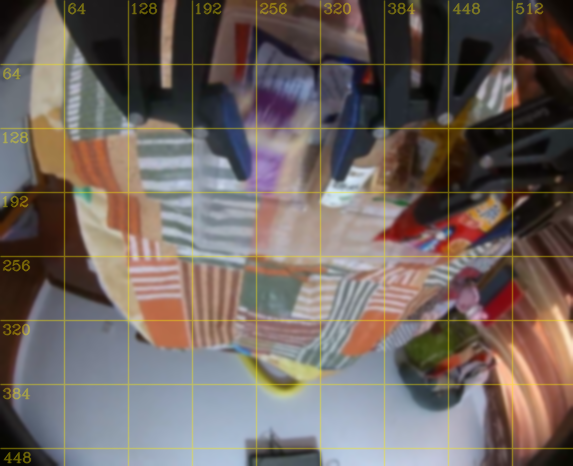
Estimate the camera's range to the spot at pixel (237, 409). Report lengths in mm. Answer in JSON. {"answer_mm": 969}
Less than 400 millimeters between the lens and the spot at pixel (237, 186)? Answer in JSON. {"answer": true}
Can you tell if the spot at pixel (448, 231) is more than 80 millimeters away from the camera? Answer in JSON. {"answer": true}
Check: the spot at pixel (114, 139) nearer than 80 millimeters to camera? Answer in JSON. {"answer": false}
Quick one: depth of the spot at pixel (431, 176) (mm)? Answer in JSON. {"answer_mm": 115}
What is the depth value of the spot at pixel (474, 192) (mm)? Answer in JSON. {"answer_mm": 81}
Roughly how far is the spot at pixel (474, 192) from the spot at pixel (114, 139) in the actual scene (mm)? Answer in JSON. {"answer_mm": 267}
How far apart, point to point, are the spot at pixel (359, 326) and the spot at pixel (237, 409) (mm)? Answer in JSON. {"answer_mm": 1029}
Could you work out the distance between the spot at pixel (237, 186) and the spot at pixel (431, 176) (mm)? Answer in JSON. {"answer_mm": 167}
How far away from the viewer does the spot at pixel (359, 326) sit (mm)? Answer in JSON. {"answer_mm": 518}
